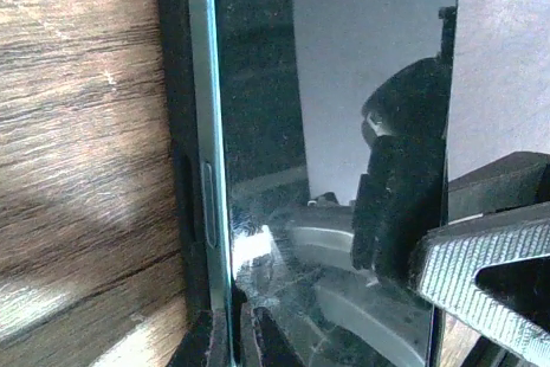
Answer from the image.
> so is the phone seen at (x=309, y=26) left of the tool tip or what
No
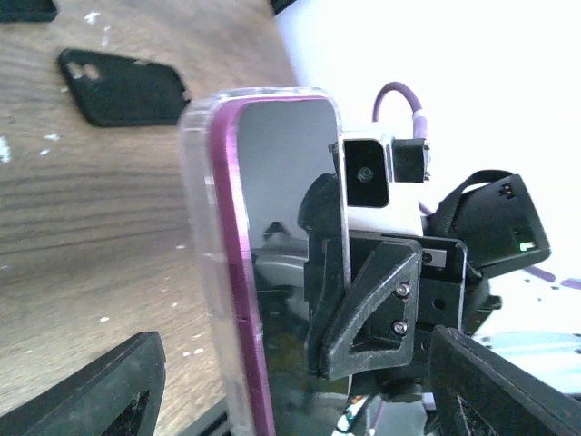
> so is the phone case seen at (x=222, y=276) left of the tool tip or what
Yes
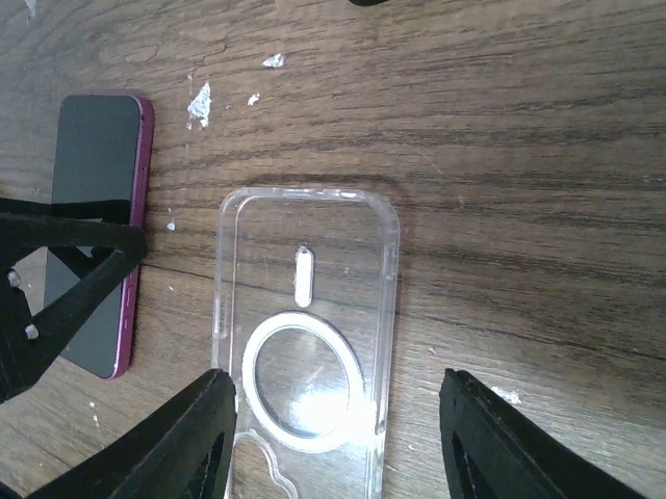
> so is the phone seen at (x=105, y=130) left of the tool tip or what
Yes
